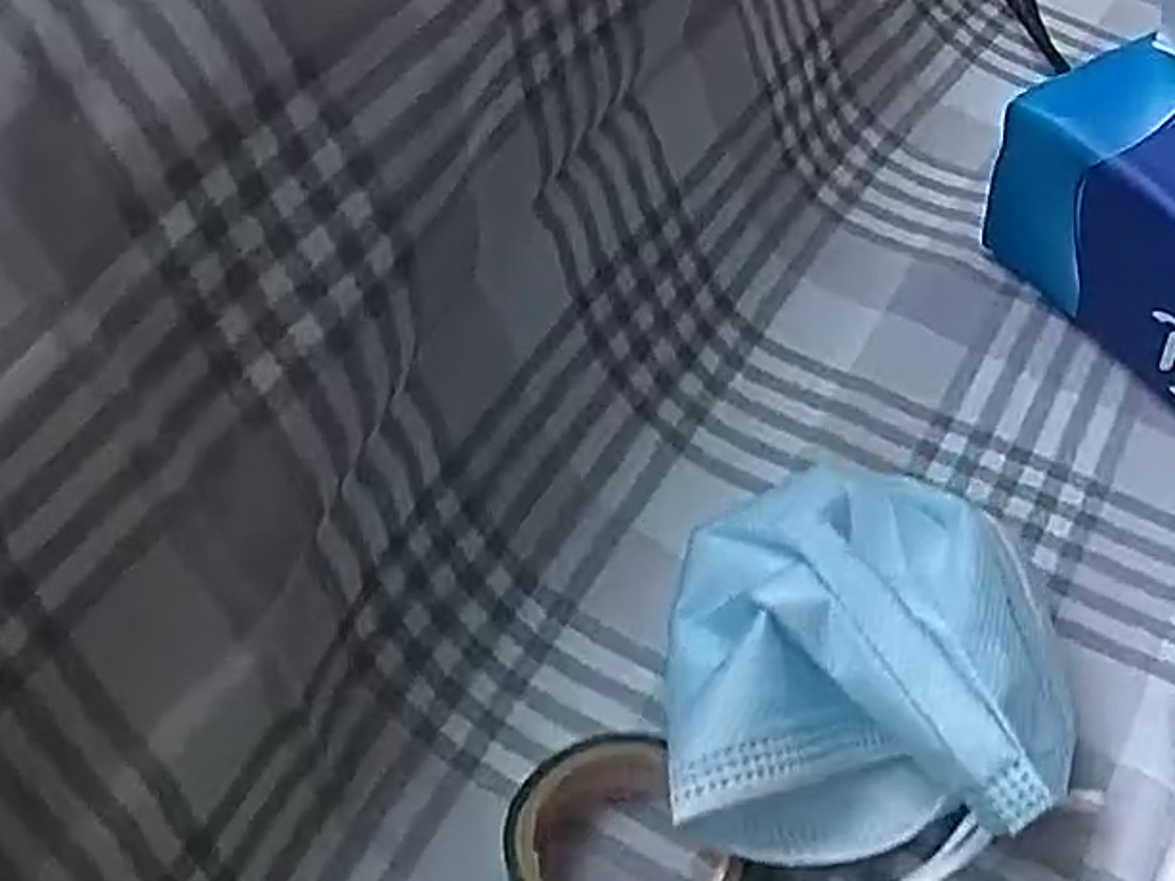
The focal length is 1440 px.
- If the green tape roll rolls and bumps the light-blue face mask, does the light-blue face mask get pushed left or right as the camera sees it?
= right
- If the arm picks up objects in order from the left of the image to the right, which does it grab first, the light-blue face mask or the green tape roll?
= the green tape roll
